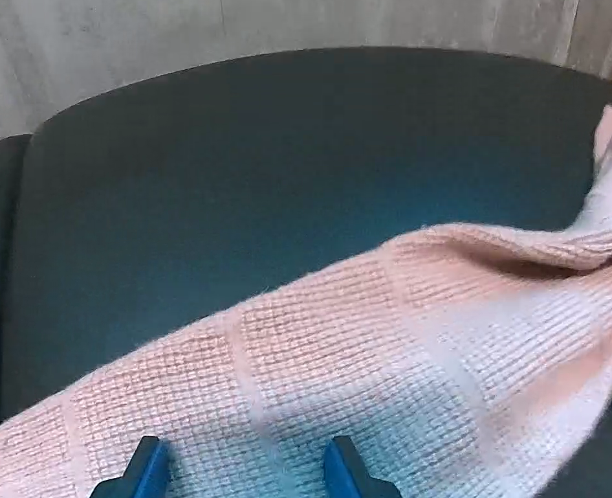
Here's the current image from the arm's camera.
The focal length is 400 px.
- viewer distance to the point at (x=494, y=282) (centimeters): 16
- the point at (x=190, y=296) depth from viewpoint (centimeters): 17
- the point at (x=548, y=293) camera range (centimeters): 15
